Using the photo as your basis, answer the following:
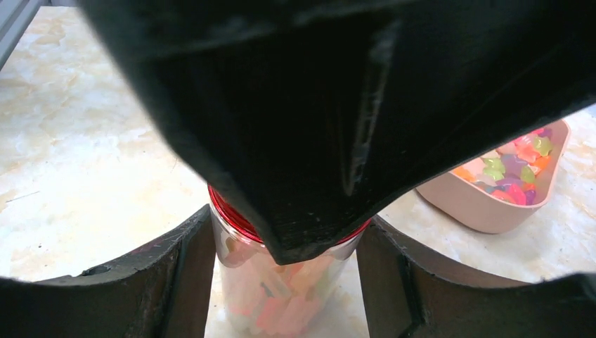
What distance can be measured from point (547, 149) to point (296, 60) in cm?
35.4

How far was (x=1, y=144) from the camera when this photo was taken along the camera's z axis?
24.7 cm

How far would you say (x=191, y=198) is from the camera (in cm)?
23.5

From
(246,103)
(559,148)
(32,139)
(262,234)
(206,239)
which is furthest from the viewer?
(559,148)

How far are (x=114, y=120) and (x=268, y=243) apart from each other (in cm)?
27.3

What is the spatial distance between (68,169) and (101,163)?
0.076 ft

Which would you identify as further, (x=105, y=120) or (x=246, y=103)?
(x=105, y=120)

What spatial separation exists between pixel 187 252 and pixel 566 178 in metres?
0.383

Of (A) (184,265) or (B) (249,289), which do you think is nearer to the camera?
(A) (184,265)

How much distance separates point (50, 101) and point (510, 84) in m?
0.371

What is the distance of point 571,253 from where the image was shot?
24.5 centimetres

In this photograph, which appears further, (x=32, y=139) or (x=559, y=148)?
(x=559, y=148)

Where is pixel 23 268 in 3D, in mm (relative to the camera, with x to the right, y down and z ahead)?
(-167, 59, 183)

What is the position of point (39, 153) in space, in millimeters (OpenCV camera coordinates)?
(-212, -14, 246)

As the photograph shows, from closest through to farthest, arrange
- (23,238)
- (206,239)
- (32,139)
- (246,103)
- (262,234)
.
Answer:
(246,103)
(262,234)
(206,239)
(23,238)
(32,139)

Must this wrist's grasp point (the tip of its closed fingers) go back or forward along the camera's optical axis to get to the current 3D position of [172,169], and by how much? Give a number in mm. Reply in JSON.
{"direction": "forward", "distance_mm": 103}

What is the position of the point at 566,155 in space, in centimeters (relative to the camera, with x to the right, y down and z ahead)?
(30.5, -1.7, 34.1)

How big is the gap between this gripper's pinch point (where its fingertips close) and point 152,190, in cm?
13.9

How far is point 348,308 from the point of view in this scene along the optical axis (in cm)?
19.2

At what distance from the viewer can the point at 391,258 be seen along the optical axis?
0.310ft

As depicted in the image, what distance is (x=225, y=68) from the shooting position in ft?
0.124

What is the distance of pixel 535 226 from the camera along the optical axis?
10.28 inches

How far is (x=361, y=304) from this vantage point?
0.640ft

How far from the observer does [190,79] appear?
0.037 meters

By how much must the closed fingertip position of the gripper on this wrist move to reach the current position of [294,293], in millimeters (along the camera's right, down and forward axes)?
(2, 27, -31)

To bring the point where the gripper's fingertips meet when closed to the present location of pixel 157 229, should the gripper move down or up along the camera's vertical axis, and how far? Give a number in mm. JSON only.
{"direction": "down", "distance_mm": 21}

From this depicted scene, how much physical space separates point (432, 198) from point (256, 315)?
178 millimetres
